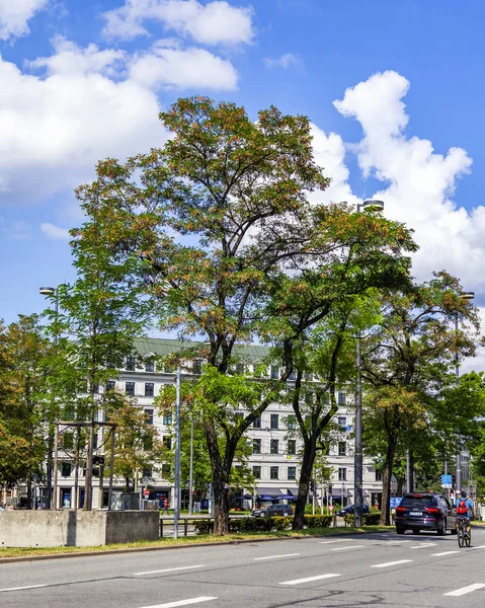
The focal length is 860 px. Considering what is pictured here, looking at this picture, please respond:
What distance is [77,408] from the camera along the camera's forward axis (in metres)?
26.2

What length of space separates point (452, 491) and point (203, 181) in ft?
141

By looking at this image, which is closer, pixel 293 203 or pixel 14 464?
pixel 293 203

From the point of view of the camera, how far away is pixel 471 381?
148 ft

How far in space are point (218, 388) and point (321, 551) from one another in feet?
22.3

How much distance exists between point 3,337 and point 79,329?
2141 cm

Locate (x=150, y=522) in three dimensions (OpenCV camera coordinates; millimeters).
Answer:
(-2762, 6541, 25797)

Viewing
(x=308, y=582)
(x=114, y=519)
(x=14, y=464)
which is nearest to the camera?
(x=308, y=582)

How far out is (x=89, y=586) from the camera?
12844 millimetres

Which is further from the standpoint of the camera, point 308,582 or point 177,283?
point 177,283

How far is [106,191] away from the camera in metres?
30.7

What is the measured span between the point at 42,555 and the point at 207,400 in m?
8.59

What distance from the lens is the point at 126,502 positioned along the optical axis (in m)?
25.6

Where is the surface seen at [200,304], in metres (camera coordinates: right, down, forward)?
(-1.34, 0.02, 27.84)

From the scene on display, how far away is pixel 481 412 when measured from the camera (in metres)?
44.8

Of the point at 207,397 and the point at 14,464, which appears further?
the point at 14,464

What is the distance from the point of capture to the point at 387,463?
45.3m

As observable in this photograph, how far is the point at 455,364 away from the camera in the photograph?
4341 centimetres

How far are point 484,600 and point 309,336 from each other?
2126cm

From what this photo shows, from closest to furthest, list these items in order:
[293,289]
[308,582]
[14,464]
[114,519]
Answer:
[308,582]
[114,519]
[293,289]
[14,464]

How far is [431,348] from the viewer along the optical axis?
143 ft

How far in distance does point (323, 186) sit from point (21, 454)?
2084 cm

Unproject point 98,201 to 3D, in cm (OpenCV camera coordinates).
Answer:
(-515, -368, 3081)
